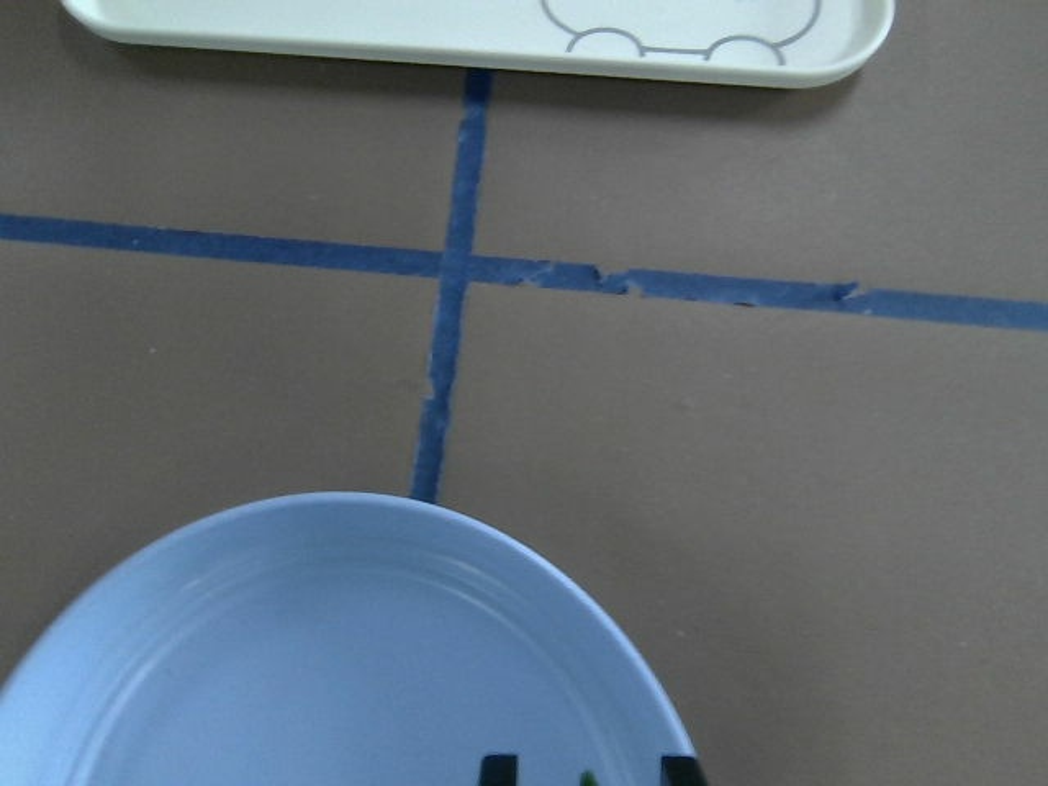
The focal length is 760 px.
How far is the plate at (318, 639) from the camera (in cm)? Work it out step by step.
Actual size: about 16.0 cm
Opposite edges: (41, 639), (626, 639)
Size in pixels = 626 - 41 = 585 px
Depth = focal length * actual size / size in pixels = 760 * 16.0 / 585 = 20.8 cm
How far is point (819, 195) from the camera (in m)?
0.261
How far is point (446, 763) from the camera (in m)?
0.218
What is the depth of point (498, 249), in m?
0.261
